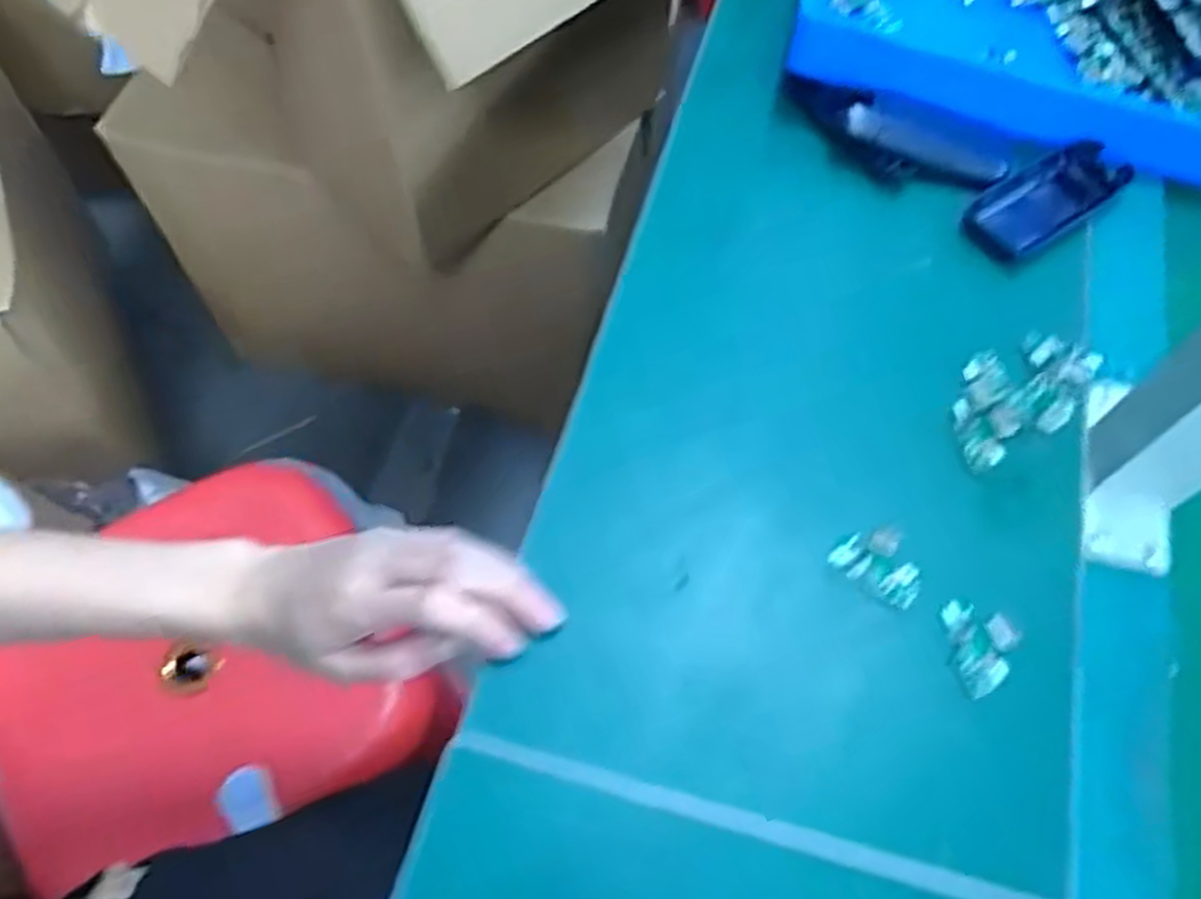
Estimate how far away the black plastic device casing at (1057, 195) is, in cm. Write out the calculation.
Edges: (971, 241), (1102, 148)
Real size ≈ 9.2 cm
Apparent size = sqrt((1102 - 971)^2 + (241 - 148)^2) = 161 px
Focal length ≈ 880 px
Distance from the camera = focal length * real size / apparent size = 880 * 9.2 / 161 = 50.3 cm
